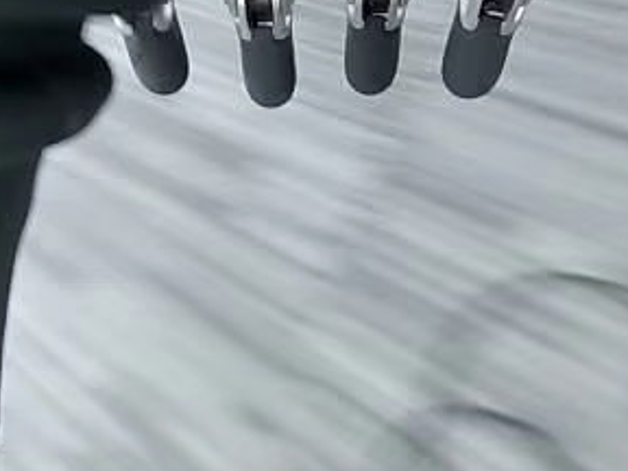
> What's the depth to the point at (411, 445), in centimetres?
I'd estimate 68.5cm.
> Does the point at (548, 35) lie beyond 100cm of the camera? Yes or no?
No.
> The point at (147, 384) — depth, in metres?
Close to 0.862m.
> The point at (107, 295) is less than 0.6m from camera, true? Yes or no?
No.
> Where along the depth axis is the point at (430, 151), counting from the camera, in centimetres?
It's about 72.1cm away.
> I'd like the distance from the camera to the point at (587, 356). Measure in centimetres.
62.3cm from the camera.
